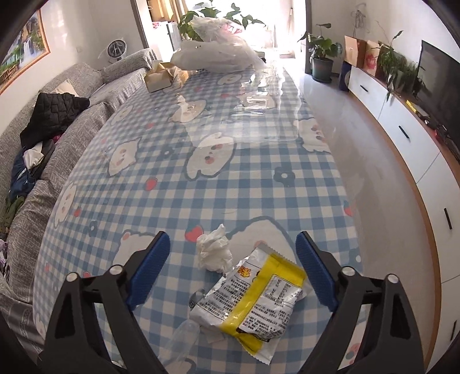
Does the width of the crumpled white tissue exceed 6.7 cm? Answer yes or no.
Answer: No
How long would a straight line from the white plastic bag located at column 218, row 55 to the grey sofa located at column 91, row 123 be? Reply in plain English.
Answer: Best guess: 88.9 cm.
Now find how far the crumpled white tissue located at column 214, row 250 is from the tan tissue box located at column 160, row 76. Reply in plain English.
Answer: 59.2 cm
